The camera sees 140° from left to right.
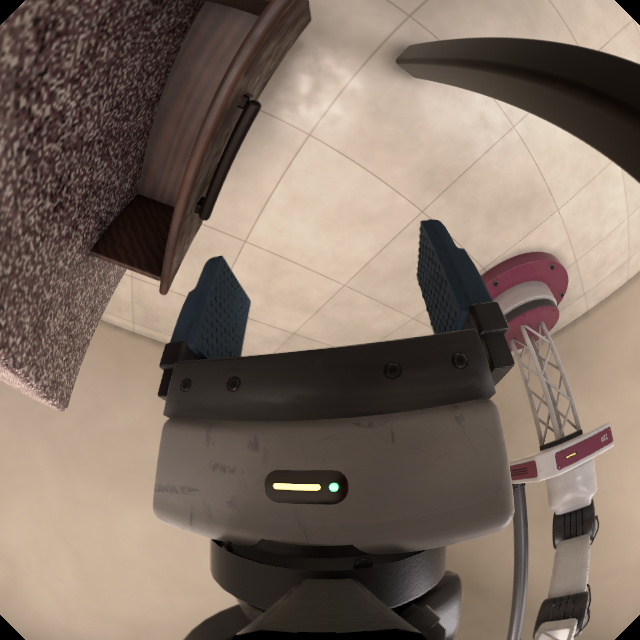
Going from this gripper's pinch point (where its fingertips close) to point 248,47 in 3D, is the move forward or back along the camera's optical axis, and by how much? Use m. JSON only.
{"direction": "back", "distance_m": 0.019}

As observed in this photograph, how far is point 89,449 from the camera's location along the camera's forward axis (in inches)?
27.87

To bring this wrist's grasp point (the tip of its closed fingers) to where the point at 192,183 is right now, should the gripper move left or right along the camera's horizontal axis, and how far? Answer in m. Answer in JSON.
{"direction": "left", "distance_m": 0.123}

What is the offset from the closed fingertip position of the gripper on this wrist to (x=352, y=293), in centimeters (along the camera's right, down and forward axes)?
(10.9, -6.3, 76.0)

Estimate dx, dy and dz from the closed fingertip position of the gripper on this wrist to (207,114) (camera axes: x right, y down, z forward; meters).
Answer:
(-0.093, -0.138, 0.023)

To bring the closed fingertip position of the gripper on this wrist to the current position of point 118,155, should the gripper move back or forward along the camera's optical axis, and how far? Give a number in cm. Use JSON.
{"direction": "forward", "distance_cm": 9.1}

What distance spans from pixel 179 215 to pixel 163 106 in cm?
21.3

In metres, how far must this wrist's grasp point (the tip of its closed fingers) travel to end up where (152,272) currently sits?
0.299

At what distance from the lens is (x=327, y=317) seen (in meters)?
1.001

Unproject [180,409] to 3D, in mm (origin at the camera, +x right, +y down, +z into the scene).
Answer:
(-42, 27, 68)

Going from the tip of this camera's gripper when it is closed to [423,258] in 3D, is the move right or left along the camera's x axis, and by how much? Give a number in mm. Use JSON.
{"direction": "right", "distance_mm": 46}

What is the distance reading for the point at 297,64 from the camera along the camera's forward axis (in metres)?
0.330

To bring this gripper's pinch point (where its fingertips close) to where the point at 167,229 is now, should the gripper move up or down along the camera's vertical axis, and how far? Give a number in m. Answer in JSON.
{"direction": "up", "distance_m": 0.118}

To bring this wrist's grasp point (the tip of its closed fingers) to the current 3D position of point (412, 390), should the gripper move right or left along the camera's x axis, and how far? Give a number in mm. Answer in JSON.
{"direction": "right", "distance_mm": 20}

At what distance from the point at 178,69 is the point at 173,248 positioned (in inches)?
10.30

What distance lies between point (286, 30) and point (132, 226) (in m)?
0.344

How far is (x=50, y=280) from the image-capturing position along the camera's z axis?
0.589 feet

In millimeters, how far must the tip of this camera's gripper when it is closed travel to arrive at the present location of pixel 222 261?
51

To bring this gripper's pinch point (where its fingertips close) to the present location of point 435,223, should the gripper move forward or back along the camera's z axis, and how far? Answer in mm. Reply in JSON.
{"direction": "back", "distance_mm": 28}

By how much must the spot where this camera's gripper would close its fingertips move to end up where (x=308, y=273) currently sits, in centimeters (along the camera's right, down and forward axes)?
(-3.8, -11.8, 68.2)
